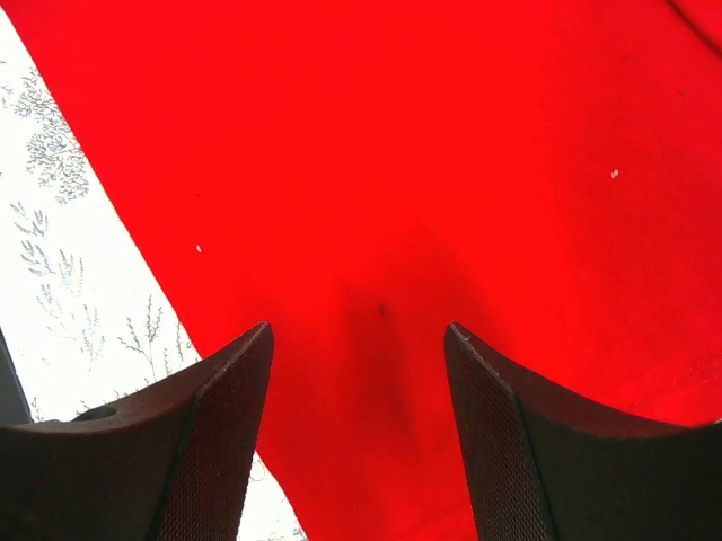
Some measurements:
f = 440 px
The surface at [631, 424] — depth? It's roughly 0.067 metres from the lens.
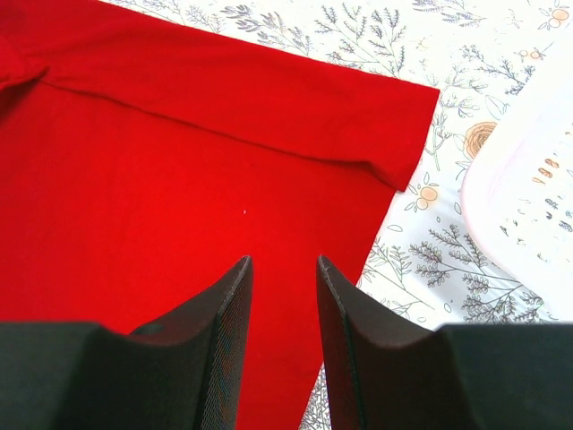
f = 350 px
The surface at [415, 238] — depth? It's roughly 0.271 metres from the lens.
